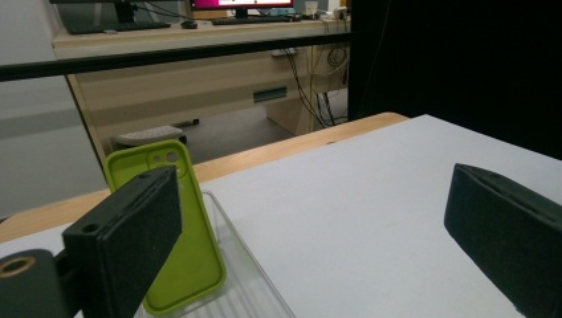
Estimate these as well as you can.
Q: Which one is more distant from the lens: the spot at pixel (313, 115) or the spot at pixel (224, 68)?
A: the spot at pixel (313, 115)
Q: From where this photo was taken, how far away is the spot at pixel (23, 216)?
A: about 0.41 m
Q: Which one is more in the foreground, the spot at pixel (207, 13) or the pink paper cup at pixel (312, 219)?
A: This image doesn't seem to have a pink paper cup in it.
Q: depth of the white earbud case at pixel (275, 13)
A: I don't see the white earbud case anywhere in the frame.
